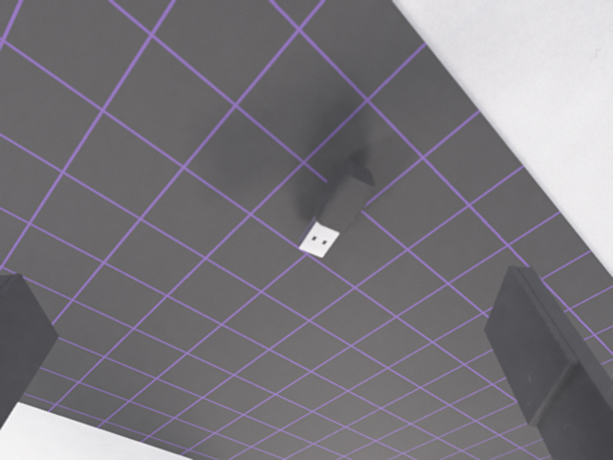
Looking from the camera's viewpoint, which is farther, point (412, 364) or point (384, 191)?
point (412, 364)

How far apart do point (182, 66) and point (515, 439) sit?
0.251 meters

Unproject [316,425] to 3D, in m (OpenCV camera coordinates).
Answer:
(0.005, 0.103, 0.204)

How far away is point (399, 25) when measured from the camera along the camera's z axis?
0.091 metres

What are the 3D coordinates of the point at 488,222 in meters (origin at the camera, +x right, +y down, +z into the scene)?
(0.060, -0.002, 0.127)

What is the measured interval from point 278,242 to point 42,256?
0.079 metres

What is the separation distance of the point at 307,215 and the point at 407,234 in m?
0.034

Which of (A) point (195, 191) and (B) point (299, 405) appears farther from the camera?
(B) point (299, 405)

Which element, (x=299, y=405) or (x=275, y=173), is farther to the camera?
(x=299, y=405)

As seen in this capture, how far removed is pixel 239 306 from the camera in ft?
0.483

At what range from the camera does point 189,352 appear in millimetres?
163

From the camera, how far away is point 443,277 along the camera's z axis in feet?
0.465

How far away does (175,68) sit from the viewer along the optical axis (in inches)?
3.76

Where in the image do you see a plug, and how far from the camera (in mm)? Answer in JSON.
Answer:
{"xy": [337, 206], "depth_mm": 107}

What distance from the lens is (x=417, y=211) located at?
0.124 meters

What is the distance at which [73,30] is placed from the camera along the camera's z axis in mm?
90

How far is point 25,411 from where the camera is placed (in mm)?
188

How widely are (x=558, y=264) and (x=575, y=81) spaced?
0.067 meters
